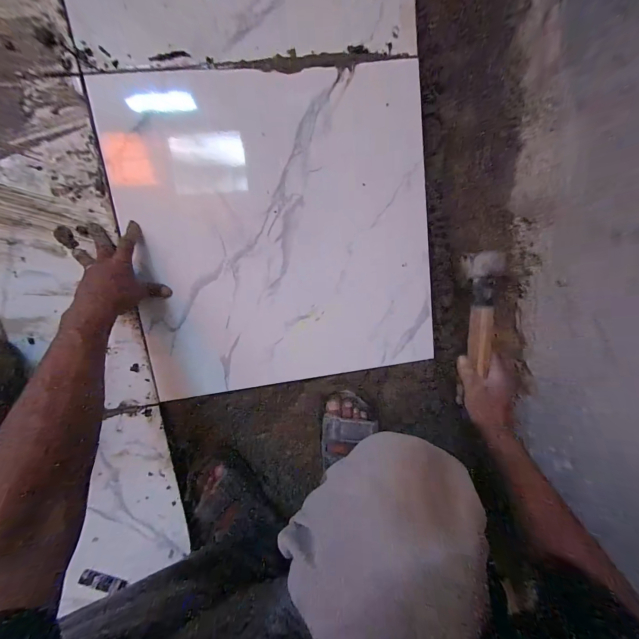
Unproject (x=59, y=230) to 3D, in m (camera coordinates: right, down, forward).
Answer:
(-0.386, -0.133, 0.413)

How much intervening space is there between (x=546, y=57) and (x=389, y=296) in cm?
37.9

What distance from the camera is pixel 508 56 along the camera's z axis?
41.3 cm

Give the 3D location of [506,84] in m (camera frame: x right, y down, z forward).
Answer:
(0.285, -0.358, 0.425)

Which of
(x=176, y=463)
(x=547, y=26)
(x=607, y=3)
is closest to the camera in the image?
(x=607, y=3)

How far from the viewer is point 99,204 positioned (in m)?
0.42

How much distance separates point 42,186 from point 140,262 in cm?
17.2

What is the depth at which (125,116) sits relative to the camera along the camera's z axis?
40.2cm

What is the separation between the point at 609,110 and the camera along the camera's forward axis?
0.32 m

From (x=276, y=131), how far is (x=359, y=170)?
0.14m

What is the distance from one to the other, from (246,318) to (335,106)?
1.195 ft

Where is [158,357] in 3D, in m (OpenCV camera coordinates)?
(-0.267, 0.063, 0.460)

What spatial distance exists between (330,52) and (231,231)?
308 millimetres

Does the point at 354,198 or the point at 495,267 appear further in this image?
the point at 354,198

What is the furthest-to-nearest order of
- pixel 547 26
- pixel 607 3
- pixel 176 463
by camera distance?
1. pixel 176 463
2. pixel 547 26
3. pixel 607 3

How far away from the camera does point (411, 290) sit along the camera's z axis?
1.638 ft

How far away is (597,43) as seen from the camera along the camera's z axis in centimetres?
32.4

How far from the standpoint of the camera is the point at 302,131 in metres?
0.43

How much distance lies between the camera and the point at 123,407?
471 millimetres

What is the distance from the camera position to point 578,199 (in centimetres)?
36.5

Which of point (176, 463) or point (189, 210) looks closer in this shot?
point (189, 210)

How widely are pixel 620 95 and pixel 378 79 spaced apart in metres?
0.30
